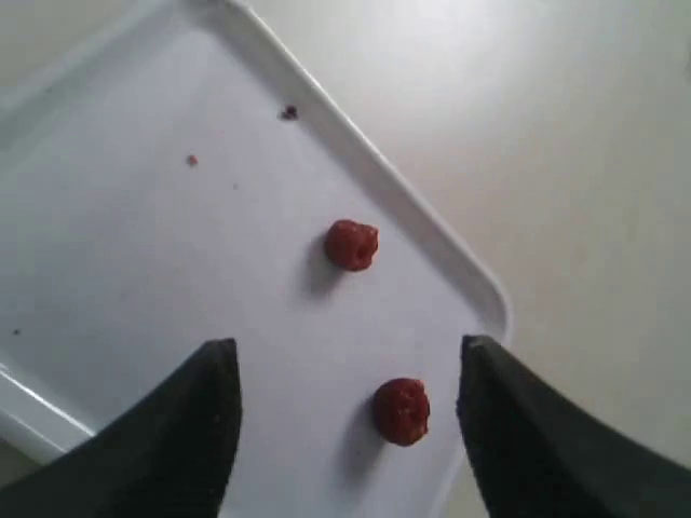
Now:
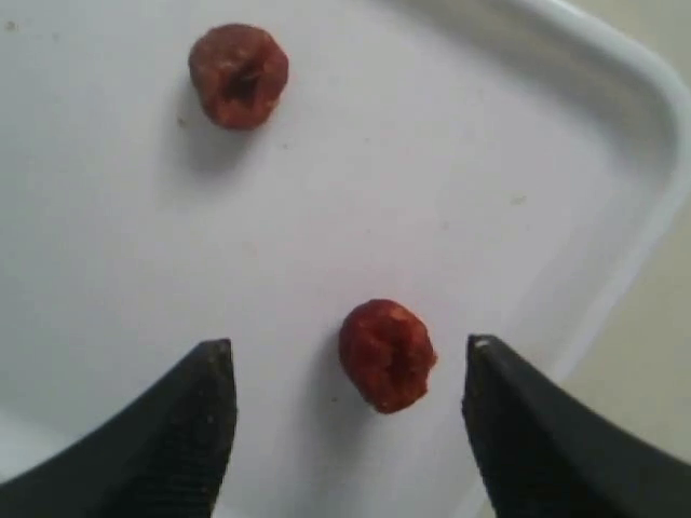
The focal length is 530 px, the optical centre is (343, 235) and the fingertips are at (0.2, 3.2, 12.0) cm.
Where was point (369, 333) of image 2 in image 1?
[403, 392]
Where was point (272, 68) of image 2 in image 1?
[374, 245]
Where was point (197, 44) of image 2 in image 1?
[343, 225]
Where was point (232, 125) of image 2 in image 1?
[352, 268]
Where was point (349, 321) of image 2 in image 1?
[383, 389]
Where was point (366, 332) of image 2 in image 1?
[401, 392]
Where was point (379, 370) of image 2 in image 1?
[410, 414]
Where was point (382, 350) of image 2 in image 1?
[411, 402]
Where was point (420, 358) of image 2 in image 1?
[426, 410]
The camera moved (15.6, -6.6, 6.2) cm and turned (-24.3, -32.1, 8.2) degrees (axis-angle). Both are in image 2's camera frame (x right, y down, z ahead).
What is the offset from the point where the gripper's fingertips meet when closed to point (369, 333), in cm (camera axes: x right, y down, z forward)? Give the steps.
In image 1: (403, 392)
Lens distortion: small
With the camera's turn undone = (403, 392) rotated by (24.3, 32.1, -8.2) degrees = (772, 129)
Disparity in x = 772 - 369 = 403 px
Pixels from centre = 772 - 343 = 429 px
Depth = (focal length * move right - pixels from centre * move ahead) / disparity = (530 * 15.6 - 429 * 6.2) / 403 = (8268 - 2659.8) / 403 = 5608.2 / 403 = 13.9 cm
Right of the camera = (x - centre x) * depth / focal length = (369 - 343) * 13.9 / 530 = 0.7 cm
Down from the camera = (y - centre y) * depth / focal length = (333 - 235) * 13.9 / 530 = 2.6 cm
Offset = (right, down, depth) - fingertips = (0.7, 2.6, 13.9) - (0.2, 3.2, 12.0) = (0.5, -0.6, 1.9) cm
Between the fingers? no
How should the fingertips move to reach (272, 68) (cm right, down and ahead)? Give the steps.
In image 1: (374, 245)
Lens distortion: small
With the camera's turn undone = (374, 245) rotated by (24.3, 32.1, -8.2) degrees = (729, -60)
Disparity in x = 729 - 272 = 457 px
Pixels from centre = 729 - 343 = 386 px
Depth = (focal length * move right - pixels from centre * move ahead) / disparity = (530 * 15.6 - 386 * 6.2) / 457 = (8268 - 2393.2) / 457 = 5874.8 / 457 = 12.9 cm
Right of the camera = (x - centre x) * depth / focal length = (272 - 343) * 12.9 / 530 = -1.7 cm
Down from the camera = (y - centre y) * depth / focal length = (68 - 235) * 12.9 / 530 = -4.1 cm
Offset = (right, down, depth) - fingertips = (-1.7, -4.1, 12.9) - (0.2, 3.2, 12.0) = (-1.9, -7.3, 0.9) cm
Between the fingers? no
